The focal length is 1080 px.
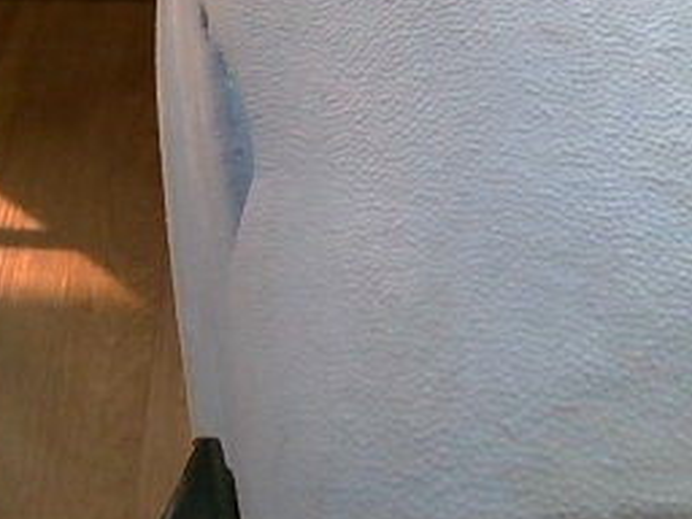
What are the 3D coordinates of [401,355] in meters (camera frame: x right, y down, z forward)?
(0.003, 0.006, 0.072)

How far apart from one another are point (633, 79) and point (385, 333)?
0.087 ft

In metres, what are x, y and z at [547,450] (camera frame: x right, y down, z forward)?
(0.012, 0.012, 0.069)

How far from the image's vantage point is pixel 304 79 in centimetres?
8.3

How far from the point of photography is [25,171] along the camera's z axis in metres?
0.664

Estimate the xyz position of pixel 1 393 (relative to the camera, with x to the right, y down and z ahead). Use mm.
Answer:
(-192, 75, 581)

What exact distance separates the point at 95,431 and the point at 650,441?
53.0 centimetres

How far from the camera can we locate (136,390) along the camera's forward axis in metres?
0.585

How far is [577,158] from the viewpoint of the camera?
78mm

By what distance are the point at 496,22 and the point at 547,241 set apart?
0.018m

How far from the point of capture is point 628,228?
2.98 inches

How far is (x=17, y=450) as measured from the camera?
56.3 centimetres

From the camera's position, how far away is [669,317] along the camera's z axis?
0.241 feet

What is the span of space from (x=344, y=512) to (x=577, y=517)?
0.55 inches

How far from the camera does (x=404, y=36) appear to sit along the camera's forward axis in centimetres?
8.2

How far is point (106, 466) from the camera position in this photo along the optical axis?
559mm
